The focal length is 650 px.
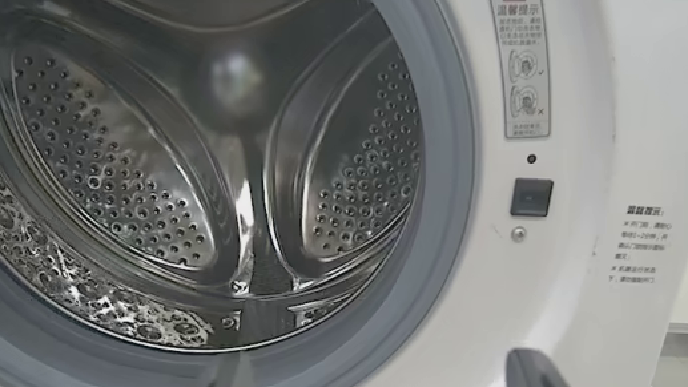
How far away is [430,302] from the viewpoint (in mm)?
397

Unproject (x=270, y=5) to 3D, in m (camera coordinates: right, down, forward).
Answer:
(-0.071, -0.181, 0.674)

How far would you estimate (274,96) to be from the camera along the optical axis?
703 millimetres

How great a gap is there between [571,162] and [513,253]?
0.062 m

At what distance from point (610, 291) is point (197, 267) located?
1.649 ft

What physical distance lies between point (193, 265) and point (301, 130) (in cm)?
20.2

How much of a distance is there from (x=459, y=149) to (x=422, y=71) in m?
0.048

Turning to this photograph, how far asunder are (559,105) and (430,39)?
0.078 m

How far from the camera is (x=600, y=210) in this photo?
1.207 ft

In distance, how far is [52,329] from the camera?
40.9 centimetres

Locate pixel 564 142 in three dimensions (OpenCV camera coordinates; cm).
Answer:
(12.2, -2.7, 36.3)

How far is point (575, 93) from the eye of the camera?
13.96 inches

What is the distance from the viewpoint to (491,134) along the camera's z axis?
367mm

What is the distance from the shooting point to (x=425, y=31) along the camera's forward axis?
34.8 centimetres

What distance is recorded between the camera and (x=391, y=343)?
0.404 m

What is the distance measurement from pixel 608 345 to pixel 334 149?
0.411 m

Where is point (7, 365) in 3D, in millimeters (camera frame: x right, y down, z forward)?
(-209, 106, 396)

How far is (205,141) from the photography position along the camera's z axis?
71.5 cm
